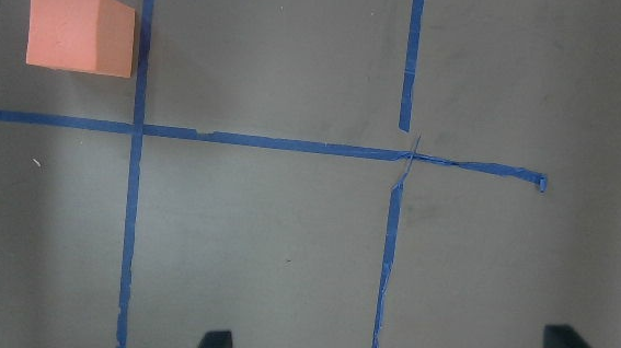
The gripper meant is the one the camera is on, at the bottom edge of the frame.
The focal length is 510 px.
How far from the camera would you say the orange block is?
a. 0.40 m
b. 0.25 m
a
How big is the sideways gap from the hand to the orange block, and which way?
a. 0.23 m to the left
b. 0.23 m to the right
a
